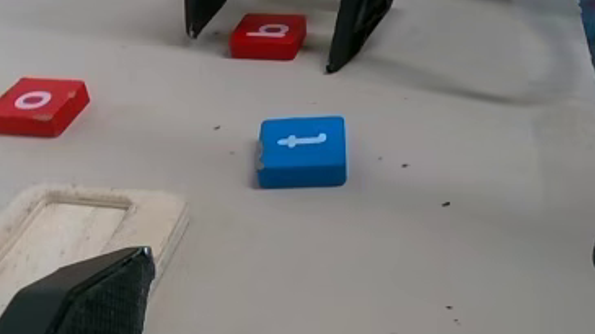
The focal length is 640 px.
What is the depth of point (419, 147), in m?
0.239
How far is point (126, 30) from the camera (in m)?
0.332
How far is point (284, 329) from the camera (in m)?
0.174
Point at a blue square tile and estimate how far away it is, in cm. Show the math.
Position in the image: (304, 153)
Edges: (259, 153), (345, 151)
Apparent span = √((345 − 259)² + (153 − 151)²) = 86 px
Physical span ≈ 3.0 cm
Distance = focal length × physical span / apparent span = 640 × 3.0 / 86 = 22.3 cm
